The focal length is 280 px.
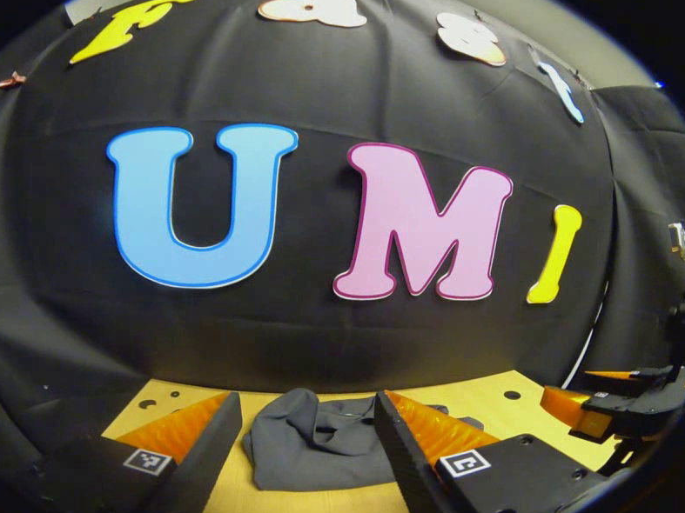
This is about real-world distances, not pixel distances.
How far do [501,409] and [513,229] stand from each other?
1.636ft

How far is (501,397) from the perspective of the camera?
1.893ft

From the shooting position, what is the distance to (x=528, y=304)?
1.973 feet

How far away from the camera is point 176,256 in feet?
1.356

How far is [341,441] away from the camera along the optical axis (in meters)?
0.429

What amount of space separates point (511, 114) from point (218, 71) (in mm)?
627

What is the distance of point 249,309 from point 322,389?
288mm

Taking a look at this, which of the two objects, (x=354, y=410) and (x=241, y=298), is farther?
(x=354, y=410)

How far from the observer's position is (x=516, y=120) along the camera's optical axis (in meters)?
0.492

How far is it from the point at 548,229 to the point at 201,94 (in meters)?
0.819

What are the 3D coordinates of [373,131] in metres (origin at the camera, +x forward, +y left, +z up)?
(0.445, -0.060, 0.249)

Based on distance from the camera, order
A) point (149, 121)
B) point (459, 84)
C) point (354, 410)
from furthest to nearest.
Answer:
point (354, 410), point (459, 84), point (149, 121)

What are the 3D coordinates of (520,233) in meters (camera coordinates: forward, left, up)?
(0.545, -0.408, 0.066)

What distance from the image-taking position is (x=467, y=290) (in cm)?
54.4

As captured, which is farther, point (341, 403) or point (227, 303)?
point (341, 403)

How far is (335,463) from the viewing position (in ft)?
1.182

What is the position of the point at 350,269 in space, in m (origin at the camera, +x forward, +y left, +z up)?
(0.486, -0.014, -0.027)

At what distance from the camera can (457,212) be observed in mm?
502

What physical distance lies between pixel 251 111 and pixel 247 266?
0.306 metres

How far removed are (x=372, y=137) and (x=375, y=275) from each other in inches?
10.93

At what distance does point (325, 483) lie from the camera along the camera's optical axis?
30.1 centimetres

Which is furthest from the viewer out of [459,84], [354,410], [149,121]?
[354,410]

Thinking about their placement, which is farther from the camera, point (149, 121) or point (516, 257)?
point (516, 257)
